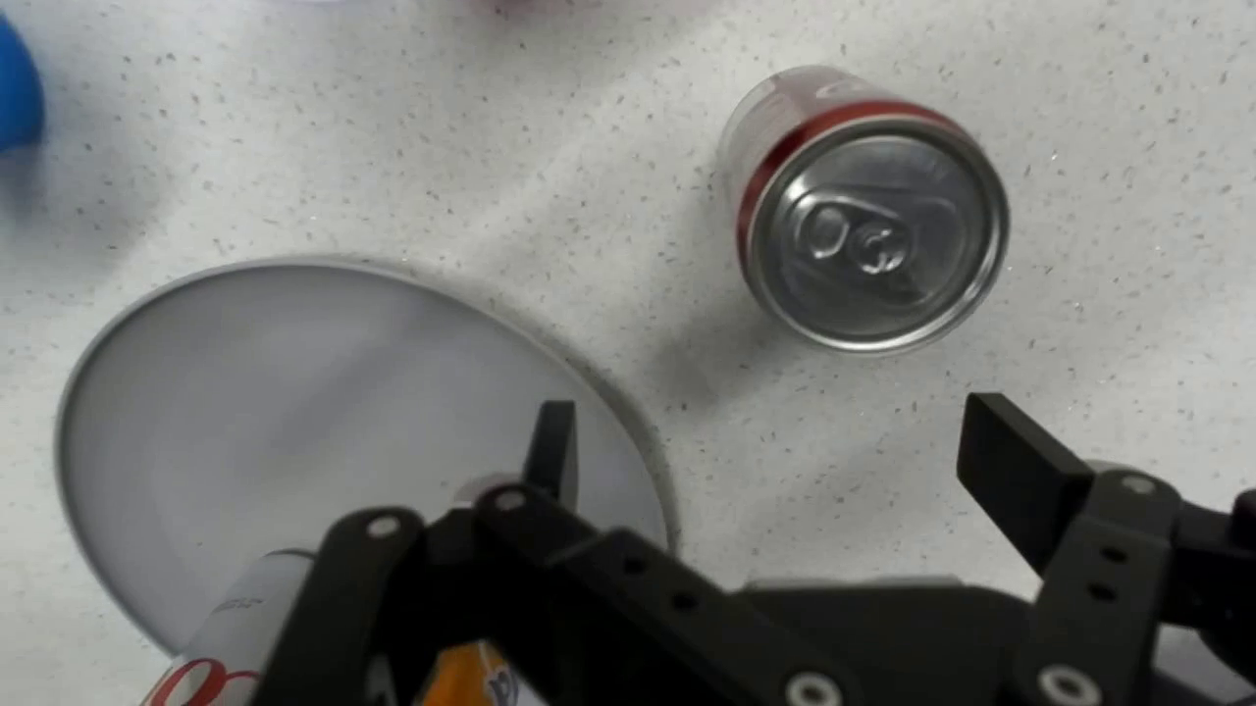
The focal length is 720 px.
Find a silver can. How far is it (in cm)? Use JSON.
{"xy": [861, 179], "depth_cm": 14.7}
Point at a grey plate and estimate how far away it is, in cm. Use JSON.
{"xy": [298, 393], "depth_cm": 29.6}
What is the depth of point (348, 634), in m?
0.084
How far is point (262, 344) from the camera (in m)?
0.286
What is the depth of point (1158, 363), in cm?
27.1
